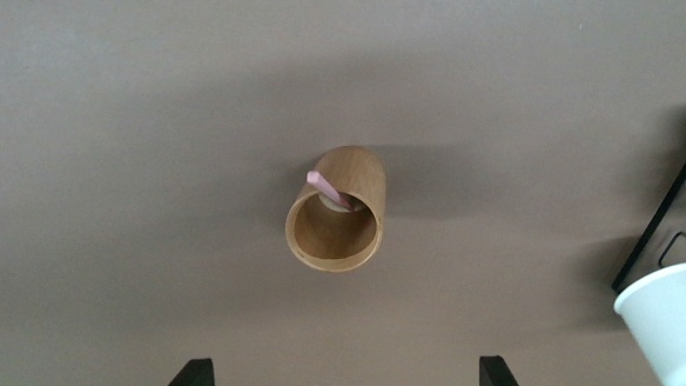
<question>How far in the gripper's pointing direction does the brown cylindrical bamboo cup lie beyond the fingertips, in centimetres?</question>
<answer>30.0 centimeters.</answer>
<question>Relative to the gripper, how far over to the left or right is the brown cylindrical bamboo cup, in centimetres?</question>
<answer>3.3 centimeters to the left.</answer>
